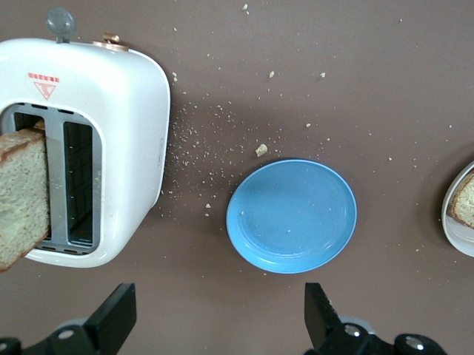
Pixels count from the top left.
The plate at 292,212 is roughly 197 mm across.
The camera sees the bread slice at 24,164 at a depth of 237 mm.
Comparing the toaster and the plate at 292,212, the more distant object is the plate.
